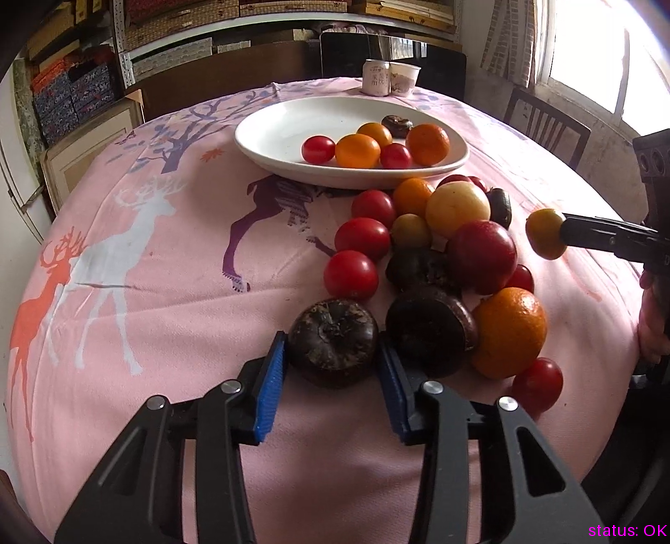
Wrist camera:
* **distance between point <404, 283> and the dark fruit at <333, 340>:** 5.1 cm
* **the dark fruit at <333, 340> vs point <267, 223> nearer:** the dark fruit at <333, 340>
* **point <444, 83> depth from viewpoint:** 111.8 cm
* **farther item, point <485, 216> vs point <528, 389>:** point <485, 216>
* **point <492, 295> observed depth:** 11.0 cm
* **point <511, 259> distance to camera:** 10.5 cm
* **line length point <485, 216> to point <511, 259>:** 3.8 cm
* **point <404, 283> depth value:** 13.2 cm
